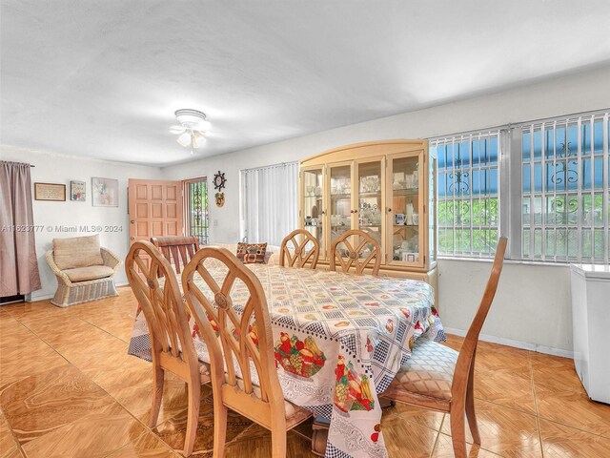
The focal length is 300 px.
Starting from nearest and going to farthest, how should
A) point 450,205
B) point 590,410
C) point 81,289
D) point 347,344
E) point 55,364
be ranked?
1. point 347,344
2. point 590,410
3. point 55,364
4. point 450,205
5. point 81,289

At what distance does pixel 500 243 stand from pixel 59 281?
17.8 feet

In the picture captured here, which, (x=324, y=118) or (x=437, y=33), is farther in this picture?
(x=324, y=118)

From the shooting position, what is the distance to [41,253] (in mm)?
4652

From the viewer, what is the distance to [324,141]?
3938 mm

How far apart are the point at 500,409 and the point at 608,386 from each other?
66 centimetres

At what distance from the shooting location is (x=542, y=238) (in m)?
2.68

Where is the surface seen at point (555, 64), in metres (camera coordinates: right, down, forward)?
(1.88, -1.24, 2.27)

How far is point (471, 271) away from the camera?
2977 millimetres

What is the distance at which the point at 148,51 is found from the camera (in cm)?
200

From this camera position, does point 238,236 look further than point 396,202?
Yes

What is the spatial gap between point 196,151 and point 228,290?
438cm

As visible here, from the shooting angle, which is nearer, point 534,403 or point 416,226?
point 534,403

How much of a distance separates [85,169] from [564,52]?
20.8ft

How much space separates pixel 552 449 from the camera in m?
1.51

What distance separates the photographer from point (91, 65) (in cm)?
217

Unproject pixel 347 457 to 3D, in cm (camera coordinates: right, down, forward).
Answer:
(15, 78, 104)

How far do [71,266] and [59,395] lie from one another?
3.24m

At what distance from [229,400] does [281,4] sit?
6.36 feet

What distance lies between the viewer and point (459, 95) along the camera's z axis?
2832 mm

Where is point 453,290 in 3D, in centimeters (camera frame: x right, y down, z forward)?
(151, 63, 307)

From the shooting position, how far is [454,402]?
1.22m

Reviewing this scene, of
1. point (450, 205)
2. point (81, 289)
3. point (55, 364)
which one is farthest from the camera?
point (81, 289)
